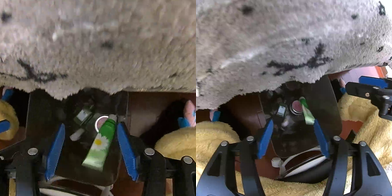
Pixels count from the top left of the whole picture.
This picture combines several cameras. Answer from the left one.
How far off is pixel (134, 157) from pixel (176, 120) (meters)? 0.354 m
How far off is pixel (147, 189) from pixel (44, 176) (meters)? 0.053 m
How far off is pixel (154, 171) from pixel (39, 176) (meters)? 0.060 m
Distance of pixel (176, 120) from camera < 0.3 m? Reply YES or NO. NO
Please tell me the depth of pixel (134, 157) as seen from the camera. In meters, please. 0.074 m
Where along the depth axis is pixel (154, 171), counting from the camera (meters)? 0.057 m
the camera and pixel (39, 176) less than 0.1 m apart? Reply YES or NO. YES
